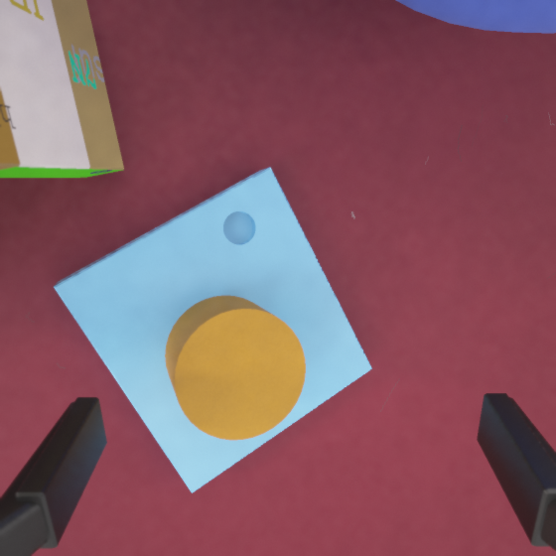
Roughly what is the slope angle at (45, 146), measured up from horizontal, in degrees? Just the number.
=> 64
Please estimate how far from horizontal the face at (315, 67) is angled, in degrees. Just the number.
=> 0
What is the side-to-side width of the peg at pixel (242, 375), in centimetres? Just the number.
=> 3.8
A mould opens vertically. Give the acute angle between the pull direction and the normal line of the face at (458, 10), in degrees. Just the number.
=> 80
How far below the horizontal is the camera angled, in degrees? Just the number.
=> 71
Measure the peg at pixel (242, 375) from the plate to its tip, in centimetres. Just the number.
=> 2.5
